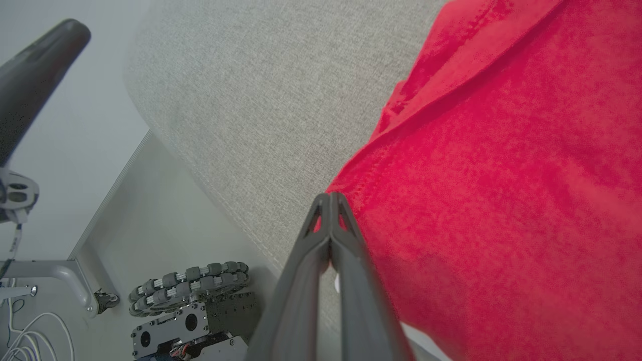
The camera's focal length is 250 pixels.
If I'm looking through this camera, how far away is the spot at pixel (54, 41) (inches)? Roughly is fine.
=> 4 in
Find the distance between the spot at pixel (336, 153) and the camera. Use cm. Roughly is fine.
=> 15 cm
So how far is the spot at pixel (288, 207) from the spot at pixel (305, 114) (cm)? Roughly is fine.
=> 6 cm
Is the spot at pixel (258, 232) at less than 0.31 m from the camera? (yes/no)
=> yes
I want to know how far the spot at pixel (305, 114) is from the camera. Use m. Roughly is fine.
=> 0.16 m
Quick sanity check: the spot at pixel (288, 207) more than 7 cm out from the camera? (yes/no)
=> yes
